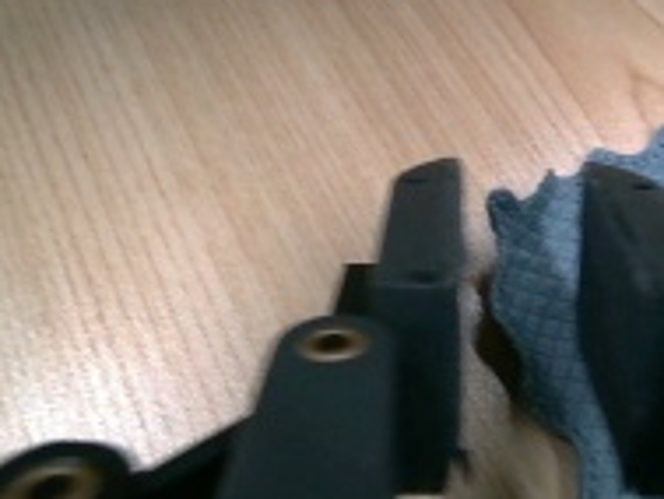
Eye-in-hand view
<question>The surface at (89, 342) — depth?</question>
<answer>0.115 meters</answer>
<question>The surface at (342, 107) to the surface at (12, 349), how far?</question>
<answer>0.061 meters</answer>
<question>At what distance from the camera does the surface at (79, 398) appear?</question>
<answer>0.112 meters</answer>
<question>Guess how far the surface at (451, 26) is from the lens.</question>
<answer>0.136 meters</answer>
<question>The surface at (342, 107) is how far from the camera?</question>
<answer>0.130 meters</answer>
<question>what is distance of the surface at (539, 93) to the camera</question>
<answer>0.128 meters</answer>
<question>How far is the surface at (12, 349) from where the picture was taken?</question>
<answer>0.116 meters</answer>
